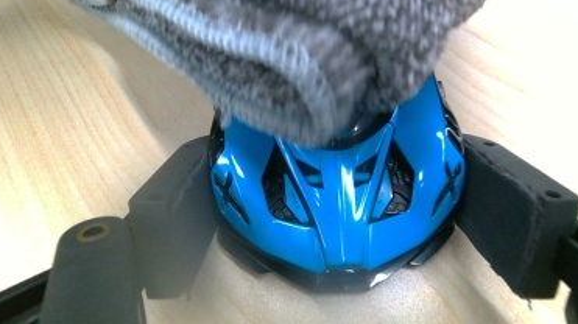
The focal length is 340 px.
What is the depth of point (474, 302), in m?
0.090
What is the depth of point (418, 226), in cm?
7.2
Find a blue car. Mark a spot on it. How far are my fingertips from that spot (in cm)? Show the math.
Where the fingertips would meet: pixel (331, 156), depth ≈ 11.2 cm
Blue car: pixel (335, 209), depth ≈ 7.2 cm
Ahead = object depth - fingertip depth = 7.2 - 11.2 = -4.0 cm
Right of the fingertips ≈ -0.2 cm
Down from the fingertips ≈ 0.9 cm
Total distance = √(ahead² + right² + down²) = √((-4.0)² + (-0.2)² + 0.9²) = 4.1 cm
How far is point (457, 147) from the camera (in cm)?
7.8
